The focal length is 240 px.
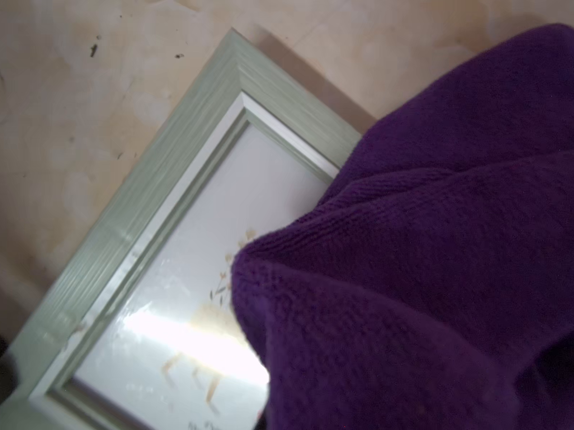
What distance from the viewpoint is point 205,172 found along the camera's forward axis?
0.422ft

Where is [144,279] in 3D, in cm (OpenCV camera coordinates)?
(-7.2, 3.1, 12.9)

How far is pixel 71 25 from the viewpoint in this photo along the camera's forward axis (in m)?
0.13

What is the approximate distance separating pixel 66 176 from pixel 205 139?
0.07 metres

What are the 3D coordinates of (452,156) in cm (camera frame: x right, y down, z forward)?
(6.6, -2.2, 9.1)

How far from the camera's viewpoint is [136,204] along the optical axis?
129 millimetres

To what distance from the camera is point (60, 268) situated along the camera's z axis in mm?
133

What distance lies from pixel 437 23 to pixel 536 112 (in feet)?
0.21

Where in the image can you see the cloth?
[445,242]

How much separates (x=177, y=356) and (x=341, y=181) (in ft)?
0.38

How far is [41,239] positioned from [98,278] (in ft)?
0.12

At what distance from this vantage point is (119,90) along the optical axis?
0.431ft

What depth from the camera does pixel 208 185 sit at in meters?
0.13

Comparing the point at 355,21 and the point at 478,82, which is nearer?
the point at 478,82

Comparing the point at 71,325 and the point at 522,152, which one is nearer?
the point at 522,152

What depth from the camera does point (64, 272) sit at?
128mm

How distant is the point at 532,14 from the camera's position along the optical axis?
4.67 inches
